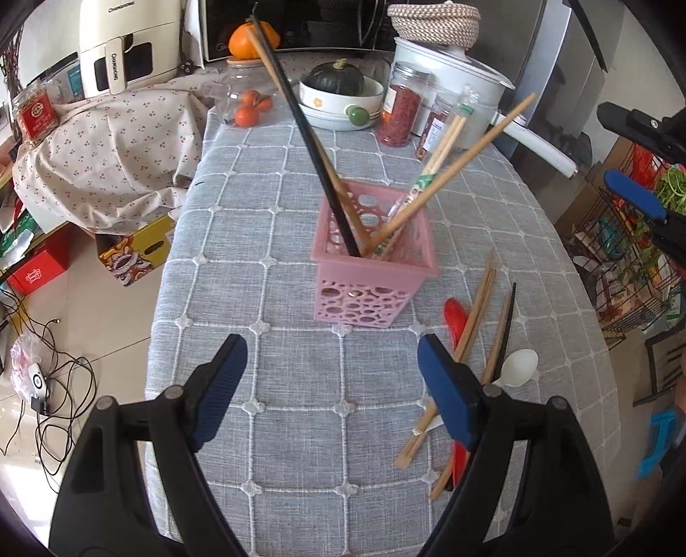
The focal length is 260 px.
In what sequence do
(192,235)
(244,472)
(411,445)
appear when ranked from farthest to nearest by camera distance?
(192,235) → (411,445) → (244,472)

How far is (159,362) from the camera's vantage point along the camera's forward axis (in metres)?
0.19

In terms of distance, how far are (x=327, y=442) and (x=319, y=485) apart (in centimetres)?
3.8

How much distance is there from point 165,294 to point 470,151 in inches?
11.28

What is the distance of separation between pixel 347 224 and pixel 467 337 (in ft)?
0.50

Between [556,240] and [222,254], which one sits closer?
[222,254]

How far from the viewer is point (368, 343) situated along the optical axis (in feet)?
0.72

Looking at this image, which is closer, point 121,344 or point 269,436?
point 269,436

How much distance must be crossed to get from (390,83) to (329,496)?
502 mm

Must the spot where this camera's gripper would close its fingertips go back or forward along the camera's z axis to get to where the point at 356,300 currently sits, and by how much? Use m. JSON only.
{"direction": "forward", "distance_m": 0.062}

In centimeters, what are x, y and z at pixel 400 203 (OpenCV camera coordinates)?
(5.2, -5.0, 19.0)

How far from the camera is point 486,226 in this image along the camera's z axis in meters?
0.32

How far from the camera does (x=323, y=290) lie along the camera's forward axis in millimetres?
183

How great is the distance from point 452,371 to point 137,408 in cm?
11.1

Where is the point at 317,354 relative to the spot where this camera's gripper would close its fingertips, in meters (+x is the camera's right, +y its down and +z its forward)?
(-0.012, 0.036, 0.081)

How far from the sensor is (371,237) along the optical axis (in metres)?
0.20

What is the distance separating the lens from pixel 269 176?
32.4 centimetres

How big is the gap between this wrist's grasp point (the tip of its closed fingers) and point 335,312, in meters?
0.08

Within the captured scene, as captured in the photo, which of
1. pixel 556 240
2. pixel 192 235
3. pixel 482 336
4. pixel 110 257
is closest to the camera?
pixel 482 336

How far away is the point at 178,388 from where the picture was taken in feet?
0.23

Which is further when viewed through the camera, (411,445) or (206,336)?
(206,336)

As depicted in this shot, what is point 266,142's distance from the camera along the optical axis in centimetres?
36.8

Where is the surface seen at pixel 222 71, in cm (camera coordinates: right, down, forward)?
(-21.5, -39.3, 37.9)

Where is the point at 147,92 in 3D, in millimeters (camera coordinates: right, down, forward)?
(-349, -336, 319)

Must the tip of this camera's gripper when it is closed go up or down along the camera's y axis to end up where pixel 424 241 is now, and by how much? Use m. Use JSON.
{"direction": "up", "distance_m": 0.054}

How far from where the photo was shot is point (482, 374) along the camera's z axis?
0.21 m

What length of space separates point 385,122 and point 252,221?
27.3 cm
